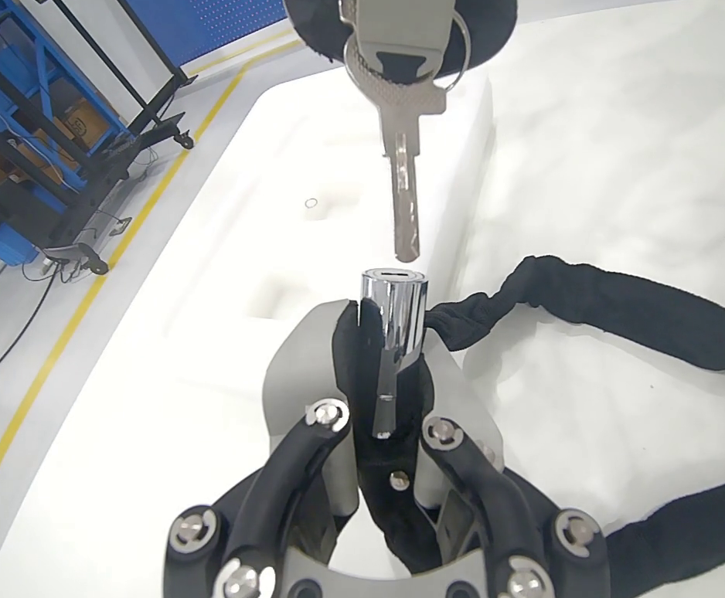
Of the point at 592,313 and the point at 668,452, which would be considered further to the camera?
the point at 592,313

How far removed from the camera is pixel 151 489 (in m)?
0.24

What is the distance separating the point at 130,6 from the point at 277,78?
1.45m

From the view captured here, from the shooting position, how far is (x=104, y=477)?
25.6cm

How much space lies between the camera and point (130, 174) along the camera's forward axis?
2493mm

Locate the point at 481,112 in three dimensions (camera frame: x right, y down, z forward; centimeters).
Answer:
(9.6, -15.1, 30.6)

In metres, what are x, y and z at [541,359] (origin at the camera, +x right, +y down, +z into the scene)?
(0.100, 0.034, 0.198)

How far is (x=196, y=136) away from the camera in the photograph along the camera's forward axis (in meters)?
2.43

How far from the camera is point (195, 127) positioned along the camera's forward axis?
2.53 meters

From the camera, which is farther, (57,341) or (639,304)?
(57,341)

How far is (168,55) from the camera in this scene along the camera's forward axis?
315.5cm

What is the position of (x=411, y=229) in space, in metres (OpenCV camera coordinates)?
(0.013, -0.019, 0.101)

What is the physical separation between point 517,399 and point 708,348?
94 millimetres

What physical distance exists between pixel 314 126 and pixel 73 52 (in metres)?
3.14

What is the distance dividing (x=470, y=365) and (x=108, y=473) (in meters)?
0.26

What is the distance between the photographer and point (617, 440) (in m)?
0.16

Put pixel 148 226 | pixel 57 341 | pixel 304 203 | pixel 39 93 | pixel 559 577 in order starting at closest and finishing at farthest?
pixel 559 577 → pixel 304 203 → pixel 57 341 → pixel 148 226 → pixel 39 93

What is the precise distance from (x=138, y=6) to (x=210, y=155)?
1.76 metres

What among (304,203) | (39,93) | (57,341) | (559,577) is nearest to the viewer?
(559,577)

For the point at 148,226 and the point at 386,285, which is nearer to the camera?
the point at 386,285

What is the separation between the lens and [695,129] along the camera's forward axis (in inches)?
10.32

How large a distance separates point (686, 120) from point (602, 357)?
8.90 inches

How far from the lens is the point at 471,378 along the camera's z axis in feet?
0.68
